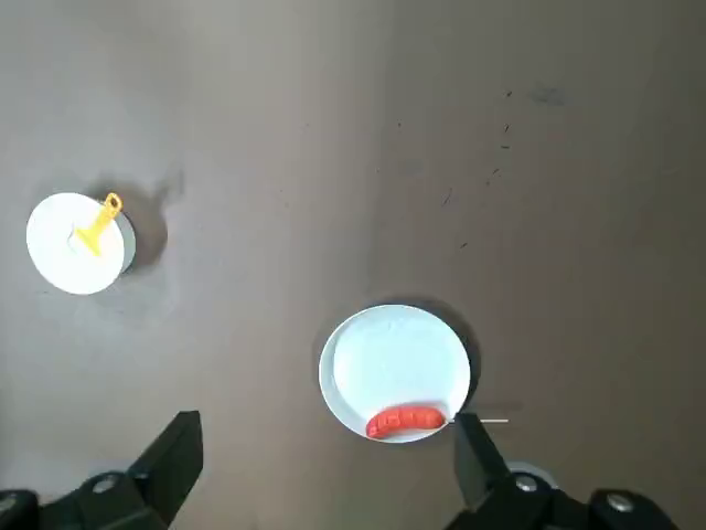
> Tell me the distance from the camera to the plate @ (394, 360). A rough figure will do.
roughly 53 centimetres
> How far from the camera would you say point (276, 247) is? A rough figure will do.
roughly 52 centimetres
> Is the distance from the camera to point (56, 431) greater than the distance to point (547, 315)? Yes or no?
yes
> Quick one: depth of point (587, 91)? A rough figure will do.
roughly 45 centimetres
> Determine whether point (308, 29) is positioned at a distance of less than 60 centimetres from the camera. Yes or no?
yes
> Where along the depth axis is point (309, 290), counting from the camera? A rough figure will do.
roughly 53 centimetres
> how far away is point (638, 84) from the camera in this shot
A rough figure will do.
roughly 45 centimetres
